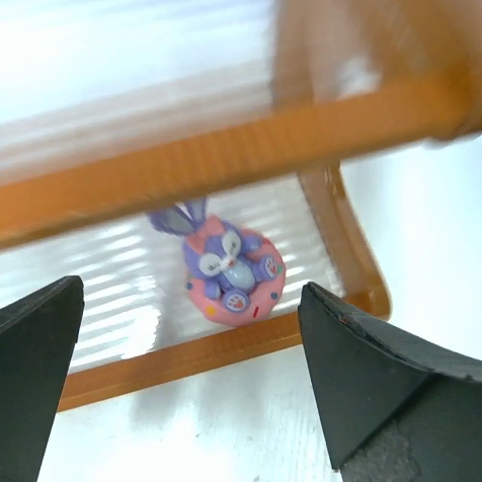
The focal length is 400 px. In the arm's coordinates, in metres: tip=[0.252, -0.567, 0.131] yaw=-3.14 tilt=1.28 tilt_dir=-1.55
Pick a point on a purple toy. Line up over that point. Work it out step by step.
Purple toy: pixel (230, 267)
Going straight down, the gripper lands at: (205, 336)
Gap right in the image ≈ 0.015 m
Gap up in the image ≈ 0.036 m
Image right, in the arm's axes = (cos(yaw), sin(yaw)) = (cos(-3.14), sin(-3.14)) = (-1.000, -0.002)
Image up, in the arm's axes = (-sin(yaw), cos(yaw)) = (0.002, -1.000)
Move = gap right × image right + gap up × image up = 0.015 × (-1.000, -0.002) + 0.036 × (0.002, -1.000) = (-0.015, -0.036) m
New position = tip + move = (0.252, -0.567) + (-0.015, -0.036) = (0.237, -0.603) m
Distance to move = √((-0.015)² + (-0.036)²) = 0.039 m
Lined up before the move (within 0.02 m)? 0.039 ≥ 0.02, so no
